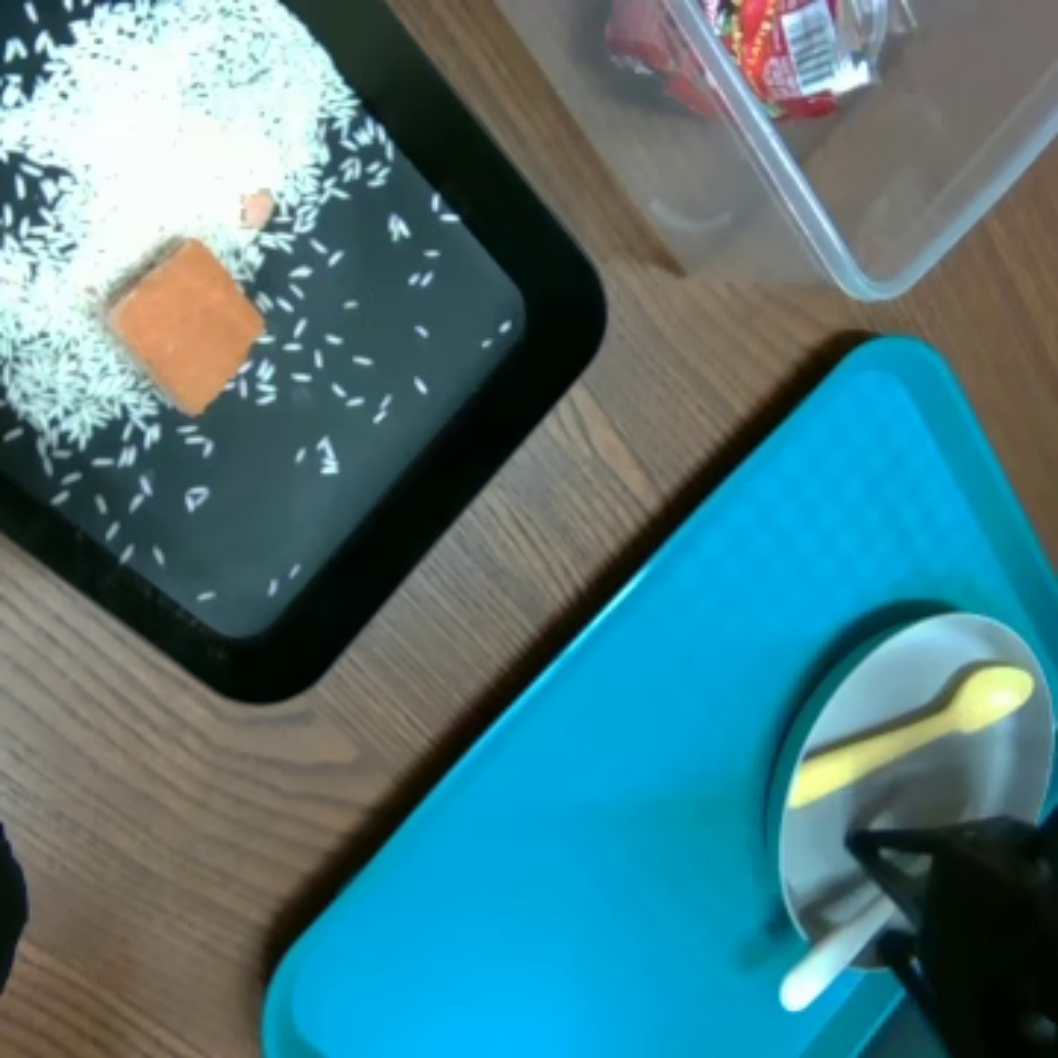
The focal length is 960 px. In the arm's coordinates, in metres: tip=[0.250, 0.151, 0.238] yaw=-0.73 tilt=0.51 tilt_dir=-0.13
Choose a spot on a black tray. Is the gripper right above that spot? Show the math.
Black tray: pixel (336, 533)
Where the gripper would land: (160, 510)
Offset right in the picture ≈ 0.060 m
Offset up in the picture ≈ -0.012 m
Picture right, in the arm's axes = (cos(yaw), sin(yaw)) = (cos(-0.73), sin(-0.73)) = (0.745, -0.667)
Picture up, in the arm's axes = (-sin(yaw), cos(yaw)) = (0.667, 0.745)
Move = offset right × picture right + offset up × picture up = 0.060 × (0.745, -0.667) + (-0.012) × (0.667, 0.745) = (0.037, -0.049) m
Target = tip + move = (0.250, 0.151) + (0.037, -0.049) = (0.287, 0.102) m
Length of the move = √(0.037² + (-0.049)²) = 0.061 m
Lined up (within 0.02 m)? 0.061 ≥ 0.02, so no
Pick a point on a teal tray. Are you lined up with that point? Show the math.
Teal tray: pixel (559, 924)
Where the gripper would land: (160, 510)
Offset right in the picture ≈ 0.158 m
Offset up in the picture ≈ -0.191 m
Picture right, in the arm's axes = (cos(yaw), sin(yaw)) = (cos(-0.73), sin(-0.73)) = (0.745, -0.667)
Picture up, in the arm's axes = (-sin(yaw), cos(yaw)) = (0.667, 0.745)
Move = offset right × picture right + offset up × picture up = 0.158 × (0.745, -0.667) + (-0.191) × (0.667, 0.745) = (-0.010, -0.248) m
Target = tip + move = (0.250, 0.151) + (-0.010, -0.248) = (0.240, -0.097) m
Length of the move = √((-0.010)² + (-0.248)²) = 0.248 m
Lined up (within 0.02 m)? 0.248 ≥ 0.02, so no
